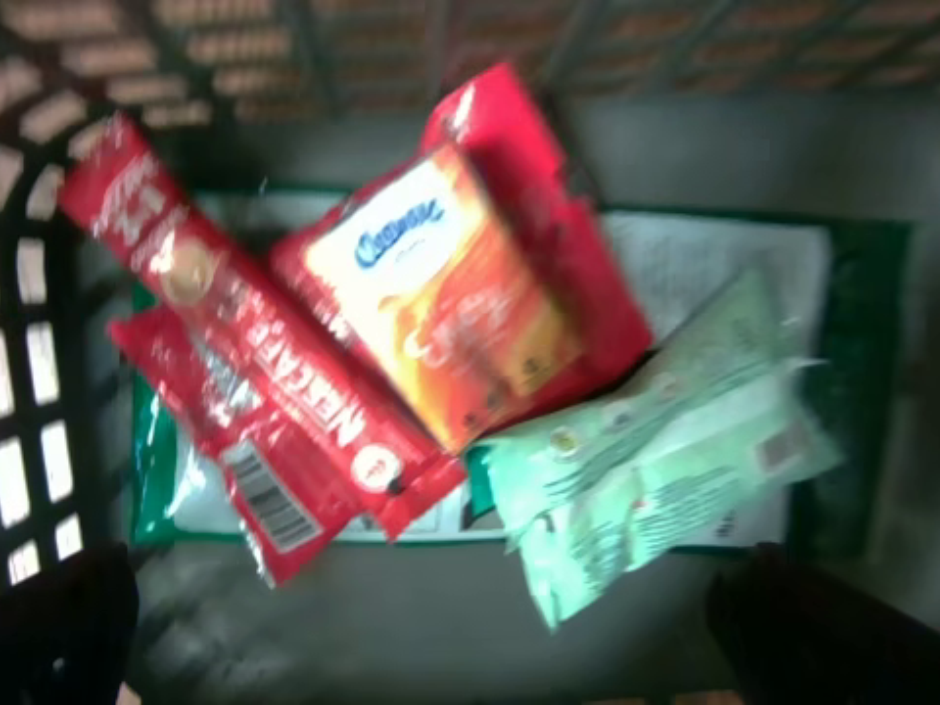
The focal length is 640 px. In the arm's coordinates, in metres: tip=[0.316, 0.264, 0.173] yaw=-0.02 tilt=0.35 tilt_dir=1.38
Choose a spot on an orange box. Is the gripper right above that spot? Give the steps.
Orange box: at (445, 302)
Spot straight below the gripper: (406, 426)
Error right in the picture ≈ 0.010 m
Error up in the picture ≈ 0.038 m
Picture right, in the arm's axes = (cos(yaw), sin(yaw)) = (cos(-0.02), sin(-0.02)) = (1.000, -0.020)
Picture up, in the arm's axes = (-sin(yaw), cos(yaw)) = (0.020, 1.000)
Move = error right · picture right + error up · picture up = 0.010 · (1.000, -0.020) + 0.038 · (0.020, 1.000) = (0.011, 0.038) m
Goal = tip + move = (0.316, 0.264) + (0.011, 0.038) = (0.327, 0.302) m
Length of the move = √(0.011² + 0.038²) = 0.040 m
Lined up (within 0.02 m)? 0.040 ≥ 0.02, so no
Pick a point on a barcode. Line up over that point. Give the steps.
Barcode: at (288, 525)
Spot straight below the gripper: (406, 426)
Error right in the picture ≈ -0.040 m
Error up in the picture ≈ -0.041 m
Picture right, in the arm's axes = (cos(yaw), sin(yaw)) = (cos(-0.02), sin(-0.02)) = (1.000, -0.020)
Picture up, in the arm's axes = (-sin(yaw), cos(yaw)) = (0.020, 1.000)
Move = error right · picture right + error up · picture up = -0.040 · (1.000, -0.020) + (-0.041) · (0.020, 1.000) = (-0.041, -0.040) m
Goal = tip + move = (0.316, 0.264) + (-0.041, -0.040) = (0.275, 0.224) m
Length of the move = √((-0.041)² + (-0.040)²) = 0.057 m
Lined up already (within 0.02 m)? 0.057 ≥ 0.02, so no
